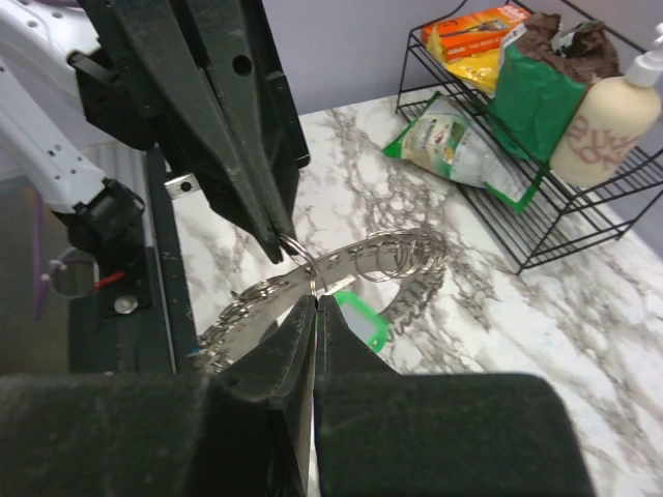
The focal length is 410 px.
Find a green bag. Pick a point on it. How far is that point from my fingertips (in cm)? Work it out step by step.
Where the fingertips would meet: pixel (317, 304), depth ≈ 14.9 cm
Green bag: pixel (544, 80), depth ≈ 49.0 cm
Ahead = object depth - fingertip depth = 49.0 - 14.9 = 34.1 cm
Right of the fingertips ≈ 26.2 cm
Down from the fingertips ≈ -22.7 cm
Distance = √(ahead² + right² + down²) = √(34.1² + 26.2² + (-22.7)²) = 48.6 cm
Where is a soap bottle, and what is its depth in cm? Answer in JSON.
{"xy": [620, 108], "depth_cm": 44.3}
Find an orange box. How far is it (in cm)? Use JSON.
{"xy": [472, 33], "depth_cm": 68.1}
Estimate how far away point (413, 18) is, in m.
0.799
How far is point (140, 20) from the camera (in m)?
0.160
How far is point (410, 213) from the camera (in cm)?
68.7
